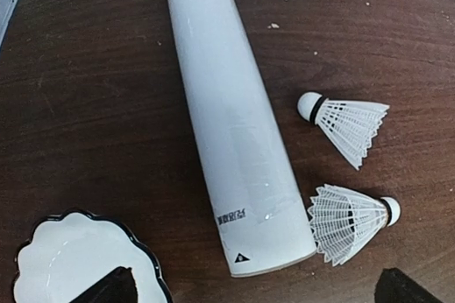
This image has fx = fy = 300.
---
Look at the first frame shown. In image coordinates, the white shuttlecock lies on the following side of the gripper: right.
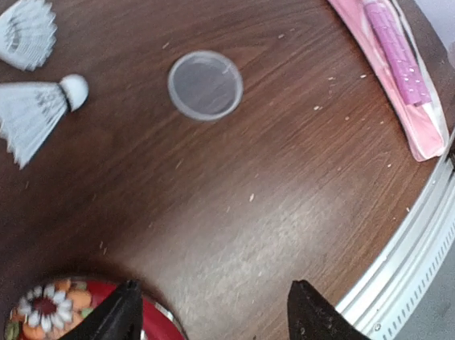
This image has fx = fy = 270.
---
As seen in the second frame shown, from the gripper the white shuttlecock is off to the left.
